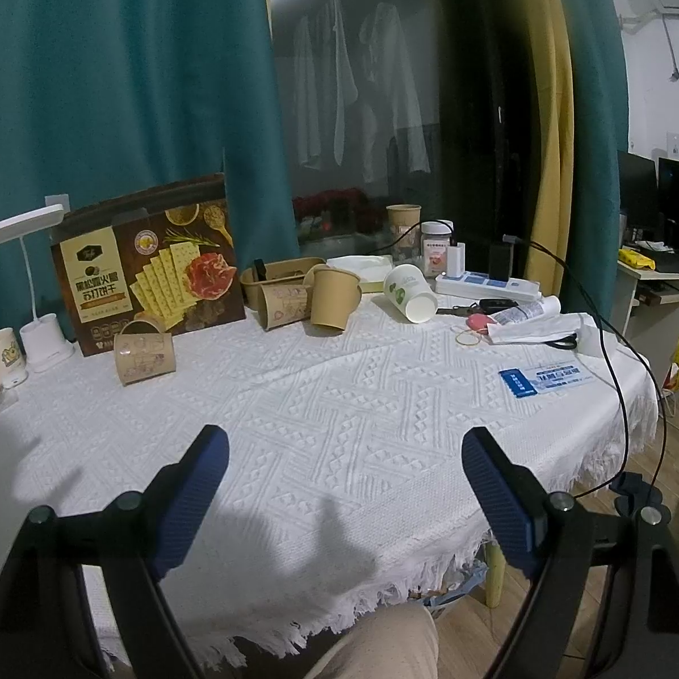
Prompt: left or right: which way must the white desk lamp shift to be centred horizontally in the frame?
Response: Right.

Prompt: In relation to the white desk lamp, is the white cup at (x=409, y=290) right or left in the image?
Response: Right.

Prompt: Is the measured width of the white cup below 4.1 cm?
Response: No.

